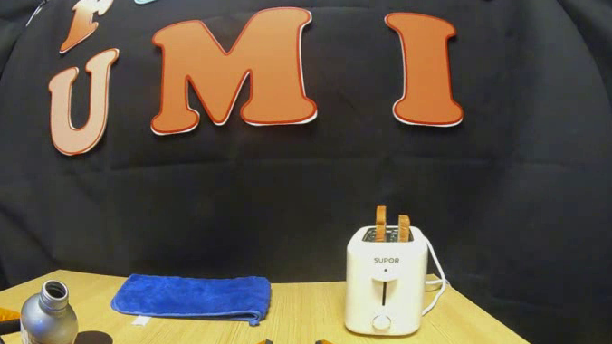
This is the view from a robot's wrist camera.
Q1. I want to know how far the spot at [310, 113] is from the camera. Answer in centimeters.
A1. 55.4 centimeters

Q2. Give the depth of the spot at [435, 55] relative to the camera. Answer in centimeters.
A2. 51.3 centimeters

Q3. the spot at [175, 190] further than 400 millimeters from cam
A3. Yes

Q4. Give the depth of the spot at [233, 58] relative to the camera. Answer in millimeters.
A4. 548 millimeters

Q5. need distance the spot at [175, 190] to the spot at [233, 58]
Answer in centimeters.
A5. 34.4 centimeters

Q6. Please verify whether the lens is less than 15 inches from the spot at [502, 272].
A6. No

